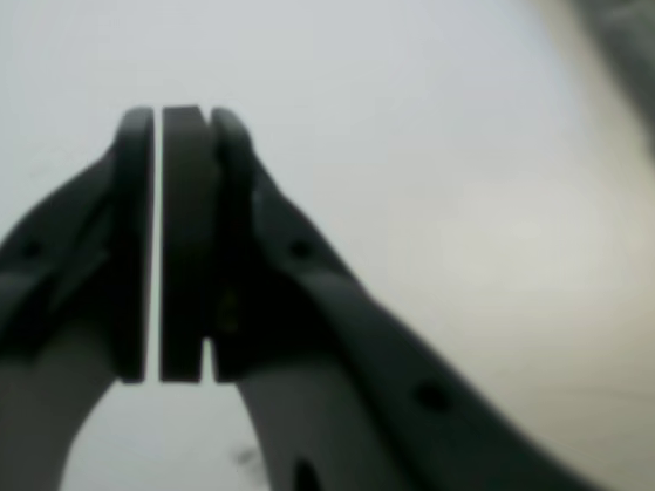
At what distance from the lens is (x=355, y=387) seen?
6.9 cm

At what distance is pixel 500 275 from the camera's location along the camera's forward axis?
0.247 meters

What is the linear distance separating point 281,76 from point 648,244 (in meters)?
0.145

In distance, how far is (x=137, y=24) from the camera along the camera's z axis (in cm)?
22.8

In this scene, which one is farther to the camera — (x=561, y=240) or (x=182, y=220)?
(x=561, y=240)

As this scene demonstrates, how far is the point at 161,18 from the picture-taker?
0.230m

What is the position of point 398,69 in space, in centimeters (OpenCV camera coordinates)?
(2.6, -6.7, 25.0)

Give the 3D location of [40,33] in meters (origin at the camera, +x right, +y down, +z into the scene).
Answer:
(-0.107, -0.080, 0.219)

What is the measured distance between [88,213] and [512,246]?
191mm

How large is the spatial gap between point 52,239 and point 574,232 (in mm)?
214

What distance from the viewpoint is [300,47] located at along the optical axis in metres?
0.241

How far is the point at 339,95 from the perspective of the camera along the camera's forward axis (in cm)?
24.2

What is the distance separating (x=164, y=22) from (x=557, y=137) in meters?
0.153

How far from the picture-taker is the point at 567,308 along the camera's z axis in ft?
0.826

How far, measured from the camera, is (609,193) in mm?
262

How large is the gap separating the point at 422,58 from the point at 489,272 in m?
0.083

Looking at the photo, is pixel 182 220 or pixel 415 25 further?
pixel 415 25

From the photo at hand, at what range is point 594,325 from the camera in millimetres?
253

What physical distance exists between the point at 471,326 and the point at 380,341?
0.173 m

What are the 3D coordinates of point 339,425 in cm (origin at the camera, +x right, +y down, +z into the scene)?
(0.1, 1.9, 7.3)

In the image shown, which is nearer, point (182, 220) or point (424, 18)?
point (182, 220)
